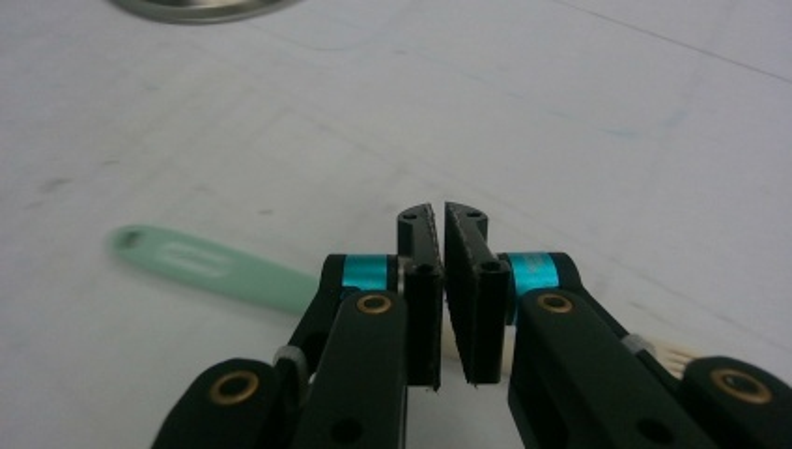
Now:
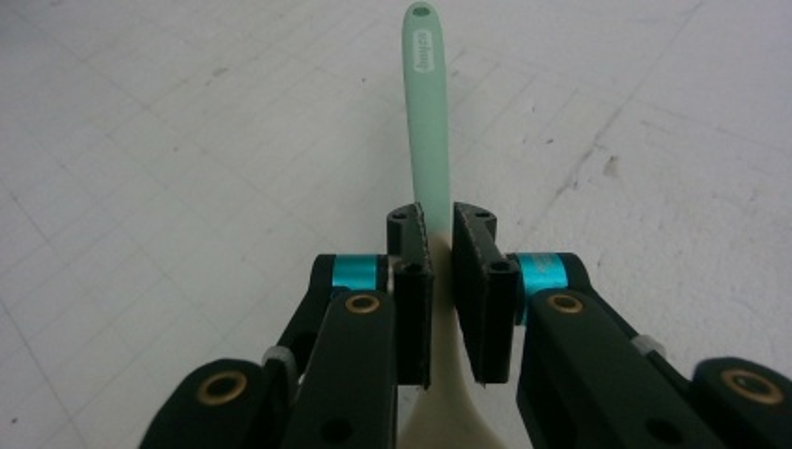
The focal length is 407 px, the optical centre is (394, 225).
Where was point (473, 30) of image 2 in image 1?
[418, 134]
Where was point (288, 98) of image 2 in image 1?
[158, 240]
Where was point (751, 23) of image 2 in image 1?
[748, 150]
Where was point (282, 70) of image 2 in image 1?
[152, 186]
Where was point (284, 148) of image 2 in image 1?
[148, 341]
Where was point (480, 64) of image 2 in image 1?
[430, 194]
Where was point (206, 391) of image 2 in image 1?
on the gripper
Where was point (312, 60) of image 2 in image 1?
[197, 172]
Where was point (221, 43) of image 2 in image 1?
[63, 129]
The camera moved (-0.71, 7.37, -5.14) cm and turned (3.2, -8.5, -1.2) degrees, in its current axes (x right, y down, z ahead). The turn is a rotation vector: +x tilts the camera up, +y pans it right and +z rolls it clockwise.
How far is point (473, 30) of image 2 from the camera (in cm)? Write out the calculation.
Match in image 1: (418, 134)
Lens distortion: small
With the camera's turn undone = (418, 134) rotated by (-3.2, 8.5, 1.2) degrees = (481, 157)
Disparity in y = 157 - 30 = 127 px
Pixels from centre = 157 - 225 = -68 px
Depth = (focal length * move down - pixels from centre * move ahead) / disparity = (407 * 7.37 - (-68) * (-5.14)) / 127 = (2999.59 - 349.52) / 127 = 2650.07 / 127 = 20.9 cm
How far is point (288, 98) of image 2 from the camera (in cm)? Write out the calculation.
Match in image 1: (158, 240)
Lens distortion: small
With the camera's turn undone = (158, 240) rotated by (-3.2, 8.5, 1.2) degrees = (232, 257)
Disparity in y = 257 - 98 = 159 px
Pixels from centre = 257 - 225 = 32 px
Depth = (focal length * move down - pixels from centre * move ahead) / disparity = (407 * 7.37 - 32 * (-5.14)) / 159 = (2999.59 - (-164.48)) / 159 = 3164.07 / 159 = 19.9 cm
